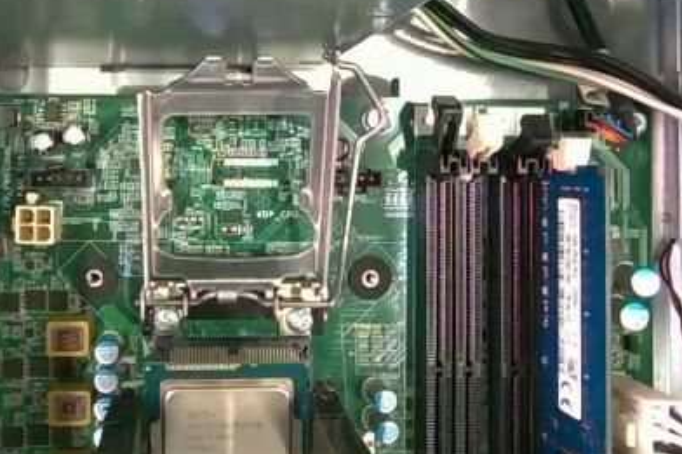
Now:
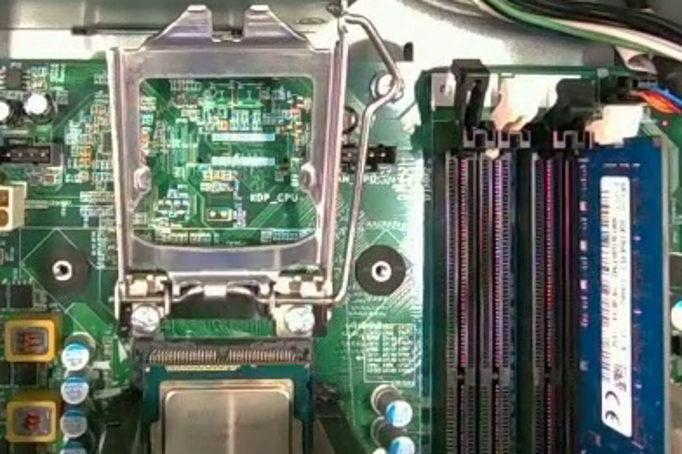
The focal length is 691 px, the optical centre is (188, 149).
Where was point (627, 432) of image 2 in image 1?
[577, 416]
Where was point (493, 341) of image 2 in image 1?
[467, 339]
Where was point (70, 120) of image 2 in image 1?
[100, 148]
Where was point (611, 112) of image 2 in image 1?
[566, 143]
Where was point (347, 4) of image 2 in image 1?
[340, 53]
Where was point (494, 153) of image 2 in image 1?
[468, 177]
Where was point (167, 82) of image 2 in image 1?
[187, 118]
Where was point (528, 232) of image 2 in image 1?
[497, 245]
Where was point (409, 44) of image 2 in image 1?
[396, 79]
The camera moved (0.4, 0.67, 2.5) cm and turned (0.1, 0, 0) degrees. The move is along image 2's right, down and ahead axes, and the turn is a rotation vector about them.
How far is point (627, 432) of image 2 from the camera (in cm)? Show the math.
Same point in image 1: (577, 416)
Lens distortion: small
Without the rotation = (577, 416) rotated by (-0.1, 0, 0) degrees = (577, 417)
Shift in x = 577 − 627 = -50 px
Pixels from centre = 577 − 188 = 389 px
Depth = (focal length × move right − pixels from centre × move ahead) ÷ shift = (691 × 0.4 − 389 × 2.5) ÷ (-50) = (276.4 − 972.5) ÷ (-50) = -696.1 ÷ (-50) = 13.9 cm
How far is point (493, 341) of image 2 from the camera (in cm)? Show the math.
Same point in image 1: (467, 339)
Lens distortion: small
Without the rotation = (467, 339) rotated by (-0.1, 0, 0) degrees = (467, 340)
Shift in x = 467 − 493 = -26 px
Pixels from centre = 467 − 188 = 279 px
Depth = (focal length × move right − pixels from centre × move ahead) ÷ shift = (691 × 0.4 − 279 × 2.5) ÷ (-26) = (276.4 − 697.5) ÷ (-26) = -421.1 ÷ (-26) = 16.2 cm
